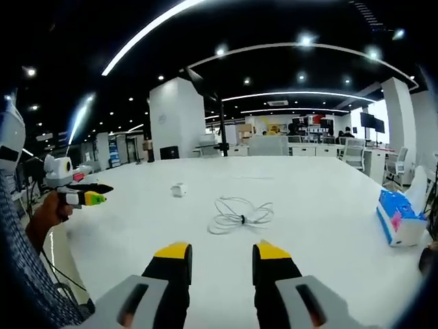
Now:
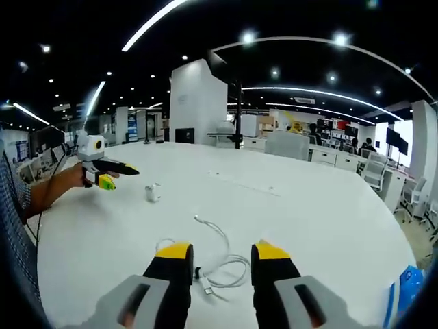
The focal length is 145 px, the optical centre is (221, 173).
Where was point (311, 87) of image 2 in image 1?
[283, 89]
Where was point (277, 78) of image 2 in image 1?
[250, 86]
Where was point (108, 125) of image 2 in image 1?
[90, 152]
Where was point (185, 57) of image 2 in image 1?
[161, 78]
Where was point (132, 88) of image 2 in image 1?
[111, 113]
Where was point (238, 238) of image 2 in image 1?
[256, 203]
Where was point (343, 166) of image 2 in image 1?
[324, 156]
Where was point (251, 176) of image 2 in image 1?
[247, 171]
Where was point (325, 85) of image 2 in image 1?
[296, 85]
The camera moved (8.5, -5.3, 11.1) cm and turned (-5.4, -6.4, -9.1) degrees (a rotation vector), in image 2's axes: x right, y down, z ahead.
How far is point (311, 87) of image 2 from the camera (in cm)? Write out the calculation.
In image 1: (283, 89)
Lens distortion: too large to triangulate
Depth by eye ≈ 344.1 cm
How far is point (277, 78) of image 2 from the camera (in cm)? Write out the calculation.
In image 1: (250, 86)
Lens distortion: too large to triangulate
Depth by eye ≈ 355.1 cm
